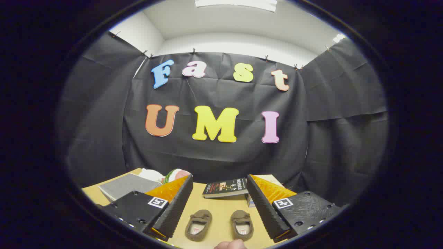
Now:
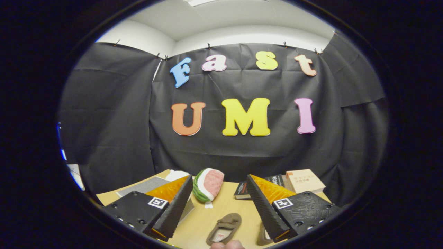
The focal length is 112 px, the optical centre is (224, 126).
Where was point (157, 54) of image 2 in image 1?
[144, 52]
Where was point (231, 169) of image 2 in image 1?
[198, 171]
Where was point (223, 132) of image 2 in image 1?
[193, 137]
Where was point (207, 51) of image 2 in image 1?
[191, 56]
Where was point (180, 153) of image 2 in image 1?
[151, 153]
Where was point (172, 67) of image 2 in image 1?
[154, 67]
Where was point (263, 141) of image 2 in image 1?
[229, 148]
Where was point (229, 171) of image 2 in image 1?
[196, 173]
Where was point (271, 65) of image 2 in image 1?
[247, 78]
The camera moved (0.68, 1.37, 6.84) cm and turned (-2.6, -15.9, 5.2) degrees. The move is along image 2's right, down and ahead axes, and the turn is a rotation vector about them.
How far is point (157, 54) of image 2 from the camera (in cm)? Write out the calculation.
Same point in image 1: (144, 52)
Lens distortion: too large to triangulate
Depth by eye ≈ 98.6 cm
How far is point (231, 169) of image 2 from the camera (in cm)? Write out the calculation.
Same point in image 1: (198, 171)
Lens distortion: too large to triangulate
Depth by eye ≈ 78.3 cm
